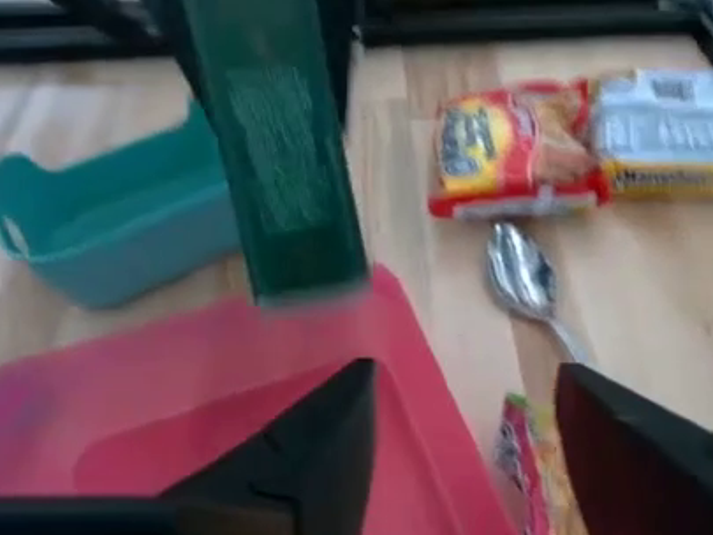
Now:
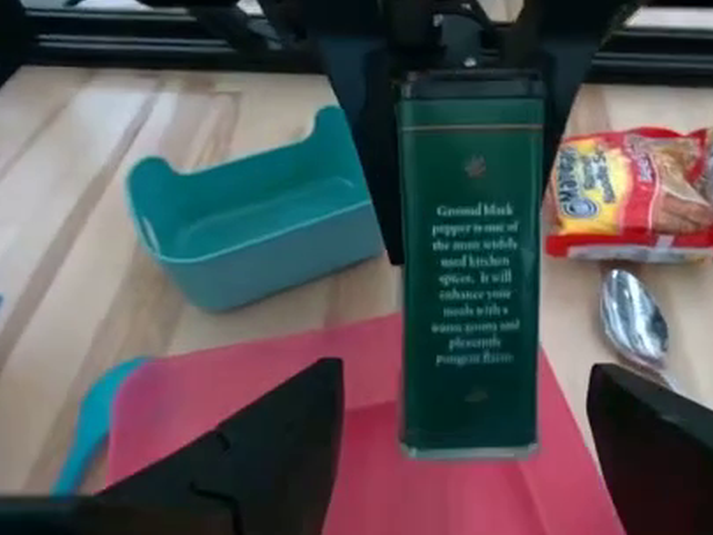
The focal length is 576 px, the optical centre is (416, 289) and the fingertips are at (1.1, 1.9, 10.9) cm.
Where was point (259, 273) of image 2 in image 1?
[136, 265]
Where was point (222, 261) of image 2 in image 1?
[93, 255]
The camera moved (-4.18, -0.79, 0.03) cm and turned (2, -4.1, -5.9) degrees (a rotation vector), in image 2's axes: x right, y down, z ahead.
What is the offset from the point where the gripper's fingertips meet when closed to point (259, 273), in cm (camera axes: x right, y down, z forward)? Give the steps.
In image 1: (136, 265)
Lens distortion: small
Without the rotation = (136, 265) rotated by (-2, 4.1, 5.9) degrees = (188, 260)
Disparity in x = 188 - 259 = -71 px
Pixels from centre = 188 - 416 = -228 px
Depth = (focal length * move right - pixels from centre * move ahead) / disparity = (576 * (-4.18) - (-228) * 0.03) / (-71) = (-2407.68 - (-6.84)) / (-71) = -2400.84 / (-71) = 33.8 cm
Right of the camera = (x - centre x) * depth / focal length = (259 - 416) * 33.8 / 576 = -9.2 cm
Down from the camera = (y - centre y) * depth / focal length = (273 - 289) * 33.8 / 576 = -0.9 cm
From the fingertips = (right, down, depth) - fingertips = (-9.2, -0.9, 33.8) - (1.1, 1.9, 10.9) = (-10.3, -2.8, 22.9) cm
Is that point where the fingertips would close? no
